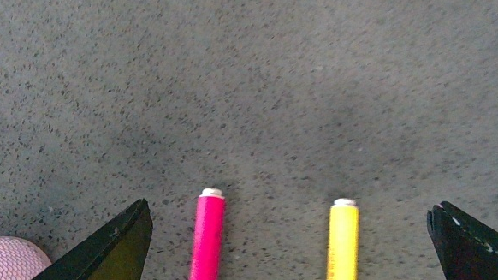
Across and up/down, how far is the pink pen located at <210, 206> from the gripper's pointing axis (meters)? Move 0.035 meters left and 0.068 meters down.
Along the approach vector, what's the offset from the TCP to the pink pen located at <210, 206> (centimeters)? 7.7 centimeters along the approach axis.
